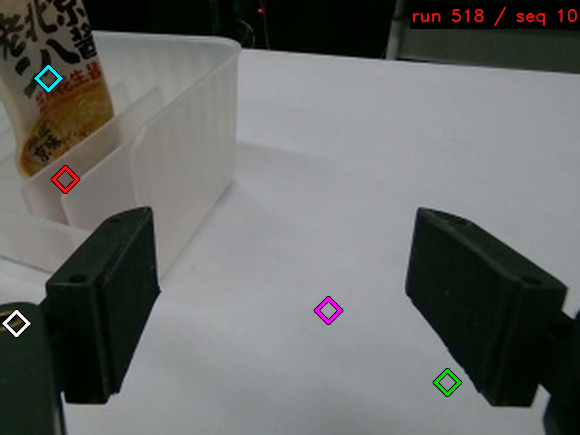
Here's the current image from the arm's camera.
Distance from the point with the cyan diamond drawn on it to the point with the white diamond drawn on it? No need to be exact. around 7 inches
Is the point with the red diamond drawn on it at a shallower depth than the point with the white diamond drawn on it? no
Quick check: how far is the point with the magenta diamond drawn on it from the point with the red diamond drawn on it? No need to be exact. around 6 inches
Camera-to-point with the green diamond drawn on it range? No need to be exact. around 7 inches
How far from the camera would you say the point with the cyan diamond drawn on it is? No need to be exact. around 7 inches
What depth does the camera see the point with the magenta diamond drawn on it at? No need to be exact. around 8 inches
